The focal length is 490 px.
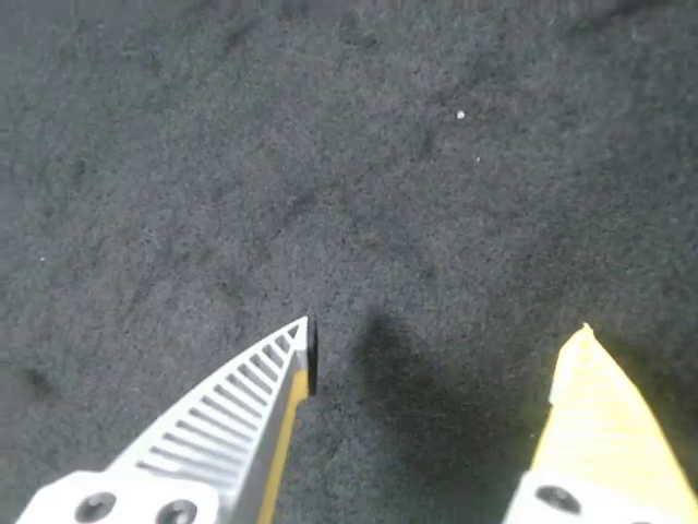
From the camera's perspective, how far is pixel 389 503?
0.13m

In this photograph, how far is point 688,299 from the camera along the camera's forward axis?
0.12 m

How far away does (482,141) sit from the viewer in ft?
0.44

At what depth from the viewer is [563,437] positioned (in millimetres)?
86

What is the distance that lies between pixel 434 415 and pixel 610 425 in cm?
5.0

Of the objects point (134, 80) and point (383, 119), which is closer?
point (383, 119)

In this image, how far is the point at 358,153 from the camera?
14.2cm

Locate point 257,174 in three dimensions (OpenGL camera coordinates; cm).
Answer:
(-2.4, 2.5, -14.9)

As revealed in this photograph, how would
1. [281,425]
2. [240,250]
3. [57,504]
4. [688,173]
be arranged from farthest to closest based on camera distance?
[240,250], [688,173], [281,425], [57,504]

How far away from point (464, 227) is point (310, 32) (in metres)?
0.07

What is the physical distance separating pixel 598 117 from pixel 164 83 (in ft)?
0.42

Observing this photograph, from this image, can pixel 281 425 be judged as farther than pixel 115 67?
No

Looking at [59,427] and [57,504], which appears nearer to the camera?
[57,504]

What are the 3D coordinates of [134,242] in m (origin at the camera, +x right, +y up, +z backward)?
(-0.064, 0.004, -0.158)

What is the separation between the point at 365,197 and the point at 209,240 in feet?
0.16

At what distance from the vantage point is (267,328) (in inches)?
5.69

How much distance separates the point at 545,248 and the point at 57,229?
0.494 feet

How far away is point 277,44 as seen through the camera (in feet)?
0.49

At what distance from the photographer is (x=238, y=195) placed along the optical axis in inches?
5.92

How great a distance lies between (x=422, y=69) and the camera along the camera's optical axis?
13.8 centimetres

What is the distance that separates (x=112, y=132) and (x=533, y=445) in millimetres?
155

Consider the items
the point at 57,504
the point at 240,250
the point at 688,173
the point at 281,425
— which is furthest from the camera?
the point at 240,250

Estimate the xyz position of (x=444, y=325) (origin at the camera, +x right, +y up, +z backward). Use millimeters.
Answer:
(29, -19, -132)
